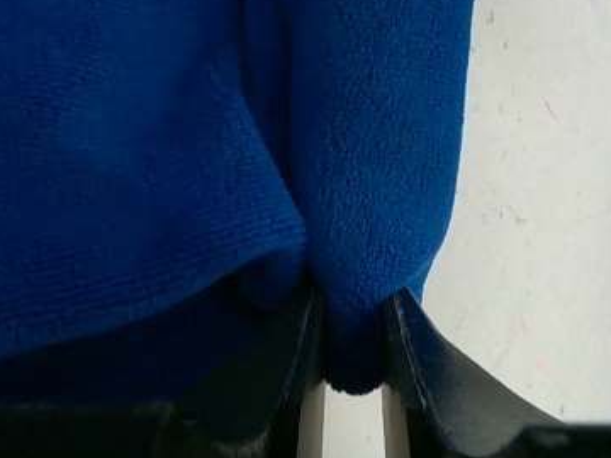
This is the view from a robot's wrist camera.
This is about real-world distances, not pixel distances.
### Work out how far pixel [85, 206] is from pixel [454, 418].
69 millimetres

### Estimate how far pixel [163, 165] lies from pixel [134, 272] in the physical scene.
21 millimetres

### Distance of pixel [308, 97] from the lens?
133 millimetres

